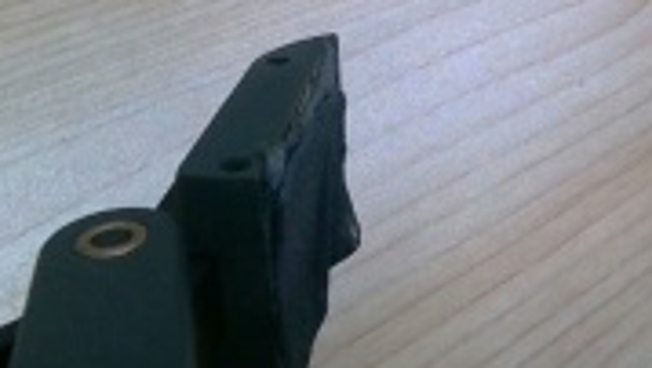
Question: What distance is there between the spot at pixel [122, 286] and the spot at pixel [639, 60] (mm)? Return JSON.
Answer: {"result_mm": 145}

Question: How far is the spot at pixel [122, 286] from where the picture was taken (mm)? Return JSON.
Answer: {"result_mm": 67}

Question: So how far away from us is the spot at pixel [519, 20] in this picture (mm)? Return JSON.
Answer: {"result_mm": 171}

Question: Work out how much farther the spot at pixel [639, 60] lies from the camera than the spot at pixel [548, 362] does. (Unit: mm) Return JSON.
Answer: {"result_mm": 24}

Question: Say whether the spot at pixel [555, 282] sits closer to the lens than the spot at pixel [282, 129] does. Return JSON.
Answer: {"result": false}

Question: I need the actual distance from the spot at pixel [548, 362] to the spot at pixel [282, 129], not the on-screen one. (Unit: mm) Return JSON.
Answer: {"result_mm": 94}

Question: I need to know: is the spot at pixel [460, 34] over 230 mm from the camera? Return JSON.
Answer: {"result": false}

